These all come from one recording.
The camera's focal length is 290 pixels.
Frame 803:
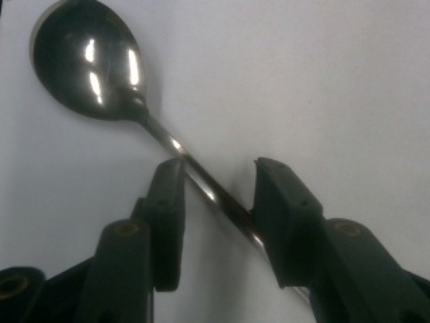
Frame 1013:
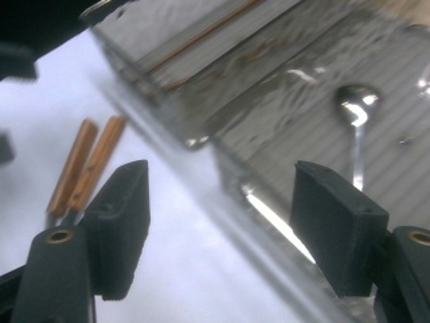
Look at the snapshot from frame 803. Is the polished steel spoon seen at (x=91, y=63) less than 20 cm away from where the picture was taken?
yes
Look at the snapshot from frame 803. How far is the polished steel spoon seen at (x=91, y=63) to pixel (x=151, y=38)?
It's about 3.2 cm.
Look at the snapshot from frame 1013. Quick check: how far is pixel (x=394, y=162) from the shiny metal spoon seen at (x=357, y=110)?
Estimated: 5.3 cm.
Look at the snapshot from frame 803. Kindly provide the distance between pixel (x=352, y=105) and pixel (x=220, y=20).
Roughly 6.1 cm in a straight line.
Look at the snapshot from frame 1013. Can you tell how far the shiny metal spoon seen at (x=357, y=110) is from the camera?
The camera is 25.7 cm from the shiny metal spoon seen at (x=357, y=110).
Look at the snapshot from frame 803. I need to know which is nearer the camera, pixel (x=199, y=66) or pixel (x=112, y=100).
The closer one is pixel (x=112, y=100).
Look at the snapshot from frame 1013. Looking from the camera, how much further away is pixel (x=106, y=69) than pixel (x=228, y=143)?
Depth difference is 8.3 cm.
